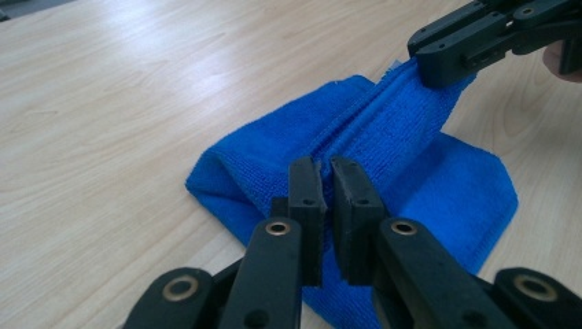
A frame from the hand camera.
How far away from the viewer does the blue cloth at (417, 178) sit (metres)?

0.191 metres

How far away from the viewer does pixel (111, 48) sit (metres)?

0.291 metres

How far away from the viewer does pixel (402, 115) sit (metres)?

0.145 metres

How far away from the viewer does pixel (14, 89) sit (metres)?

0.246 metres

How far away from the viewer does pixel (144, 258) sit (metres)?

0.160 metres

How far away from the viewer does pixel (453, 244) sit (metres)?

0.163 metres

